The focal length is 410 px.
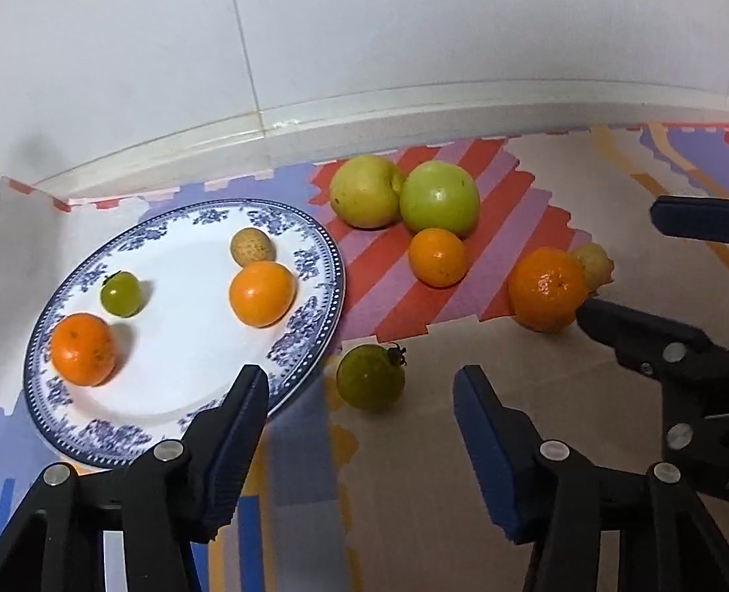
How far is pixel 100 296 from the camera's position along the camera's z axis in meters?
0.216

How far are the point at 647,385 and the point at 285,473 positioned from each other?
172mm

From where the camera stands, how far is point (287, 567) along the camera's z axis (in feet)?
0.412

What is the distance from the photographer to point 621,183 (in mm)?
284

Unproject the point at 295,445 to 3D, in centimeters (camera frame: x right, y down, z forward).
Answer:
(-3.0, 6.5, 16.4)

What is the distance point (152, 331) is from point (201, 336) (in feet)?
0.119

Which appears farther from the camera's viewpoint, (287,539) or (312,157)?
(312,157)

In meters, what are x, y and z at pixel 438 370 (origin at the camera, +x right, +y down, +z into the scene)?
(0.034, 0.035, 0.185)

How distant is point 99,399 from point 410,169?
0.278m

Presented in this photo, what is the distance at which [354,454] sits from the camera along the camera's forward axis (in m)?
0.159

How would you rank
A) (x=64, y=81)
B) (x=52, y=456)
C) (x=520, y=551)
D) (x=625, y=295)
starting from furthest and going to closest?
(x=64, y=81), (x=625, y=295), (x=52, y=456), (x=520, y=551)

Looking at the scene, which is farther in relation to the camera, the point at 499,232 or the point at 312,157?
the point at 312,157

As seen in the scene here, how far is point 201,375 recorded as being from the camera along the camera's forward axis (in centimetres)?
19.2

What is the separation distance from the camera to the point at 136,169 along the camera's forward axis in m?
0.310

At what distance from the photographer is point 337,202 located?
0.252m

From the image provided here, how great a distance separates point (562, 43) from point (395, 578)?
0.414m

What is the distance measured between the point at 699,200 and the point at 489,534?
0.158m

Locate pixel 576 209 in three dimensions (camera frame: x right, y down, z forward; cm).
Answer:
(15.6, -6.2, 26.4)

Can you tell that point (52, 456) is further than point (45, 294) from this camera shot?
No

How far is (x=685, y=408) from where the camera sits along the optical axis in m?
0.084

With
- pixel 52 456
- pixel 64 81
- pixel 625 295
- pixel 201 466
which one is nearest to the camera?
pixel 201 466

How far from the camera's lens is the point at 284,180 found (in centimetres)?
31.9

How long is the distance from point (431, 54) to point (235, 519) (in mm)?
349
